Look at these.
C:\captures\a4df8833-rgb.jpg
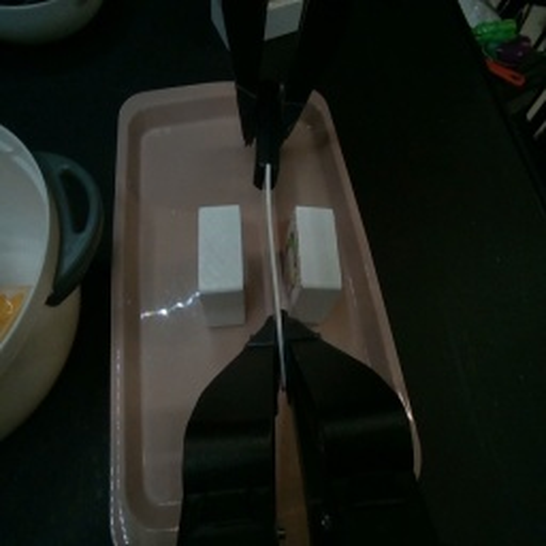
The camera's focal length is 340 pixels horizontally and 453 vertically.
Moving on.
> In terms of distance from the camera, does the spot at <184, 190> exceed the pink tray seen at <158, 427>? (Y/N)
Y.
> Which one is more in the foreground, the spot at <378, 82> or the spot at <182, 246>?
The spot at <182, 246> is closest.
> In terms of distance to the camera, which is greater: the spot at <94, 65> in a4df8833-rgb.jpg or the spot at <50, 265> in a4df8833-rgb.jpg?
the spot at <94, 65> in a4df8833-rgb.jpg
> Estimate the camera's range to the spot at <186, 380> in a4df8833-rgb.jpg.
About 20.7cm.
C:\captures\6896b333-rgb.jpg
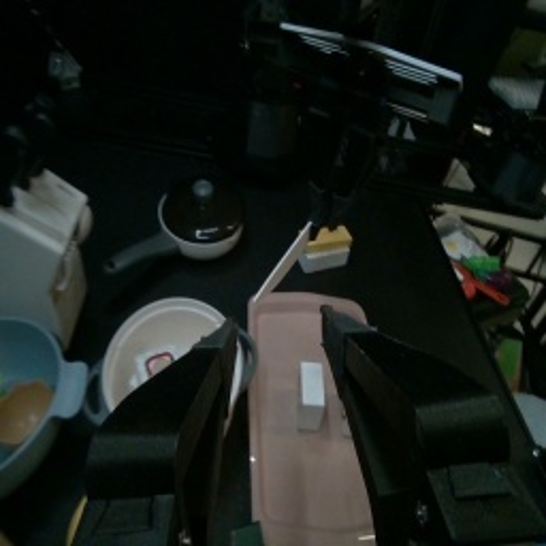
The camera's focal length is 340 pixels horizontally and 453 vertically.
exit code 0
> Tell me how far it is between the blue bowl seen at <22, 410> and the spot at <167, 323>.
13.2cm
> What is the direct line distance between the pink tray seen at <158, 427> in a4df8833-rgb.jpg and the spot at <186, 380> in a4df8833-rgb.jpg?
Around 2.5cm, point to point.
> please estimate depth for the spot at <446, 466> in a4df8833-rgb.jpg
Depth: 20.2cm.
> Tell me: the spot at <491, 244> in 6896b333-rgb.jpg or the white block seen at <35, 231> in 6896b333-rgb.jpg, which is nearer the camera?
The white block seen at <35, 231> in 6896b333-rgb.jpg, by the look of it.
